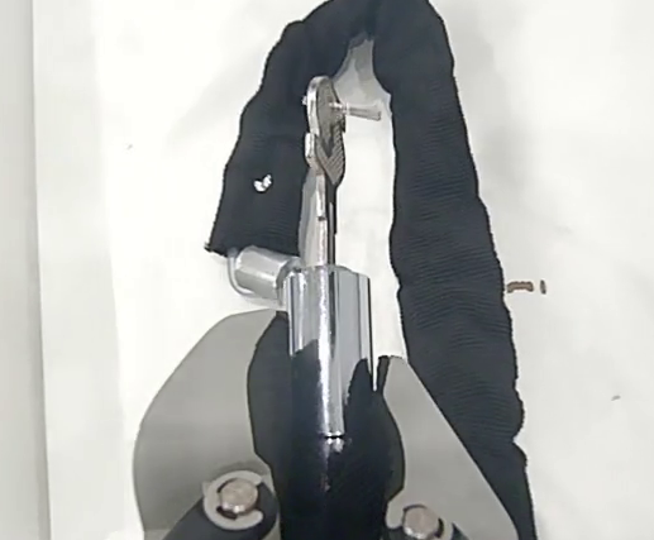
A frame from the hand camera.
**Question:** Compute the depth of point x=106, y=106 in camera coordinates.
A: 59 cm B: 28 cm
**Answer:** B

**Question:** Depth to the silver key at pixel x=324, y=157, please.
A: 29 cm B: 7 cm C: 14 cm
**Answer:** C

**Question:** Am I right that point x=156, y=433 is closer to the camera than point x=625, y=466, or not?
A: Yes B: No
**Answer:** A

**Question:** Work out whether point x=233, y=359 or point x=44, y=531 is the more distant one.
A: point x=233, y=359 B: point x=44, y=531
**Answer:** B

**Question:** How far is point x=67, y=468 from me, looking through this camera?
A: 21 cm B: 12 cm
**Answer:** A

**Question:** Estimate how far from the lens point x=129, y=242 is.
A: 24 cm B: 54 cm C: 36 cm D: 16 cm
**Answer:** A

